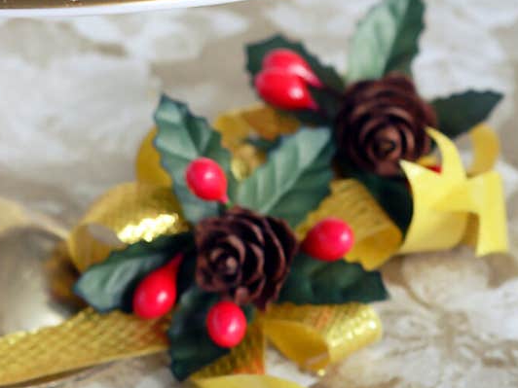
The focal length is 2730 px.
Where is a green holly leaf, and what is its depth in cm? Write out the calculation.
Pixel: (185, 150)
Opposite edges: (173, 97), (204, 218)
Size in pixels = sqrt((204 - 173)^2 + (218 - 97)^2) = 125 px
Actual size: about 2.7 cm
Depth = focal length * actual size / size in pixels = 2730 * 2.7 / 125 = 59.0 cm
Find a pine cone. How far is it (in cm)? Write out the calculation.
Pixel: (382, 125)
Opposite edges: (347, 164), (415, 88)
Size in pixels = sqrt((415 - 347)^2 + (164 - 88)^2) = 102 px
Actual size: about 2.3 cm
Depth = focal length * actual size / size in pixels = 2730 * 2.3 / 102 = 61.6 cm
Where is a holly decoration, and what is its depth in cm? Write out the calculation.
Pixel: (232, 242)
Opposite edges: (99, 310), (331, 175)
Size in pixels = sqrt((331 - 99)^2 + (310 - 175)^2) = 268 px
Actual size: about 5.8 cm
Depth = focal length * actual size / size in pixels = 2730 * 5.8 / 268 = 59.1 cm
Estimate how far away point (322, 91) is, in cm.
64.6
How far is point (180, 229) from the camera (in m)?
0.597
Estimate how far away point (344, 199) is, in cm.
62.1
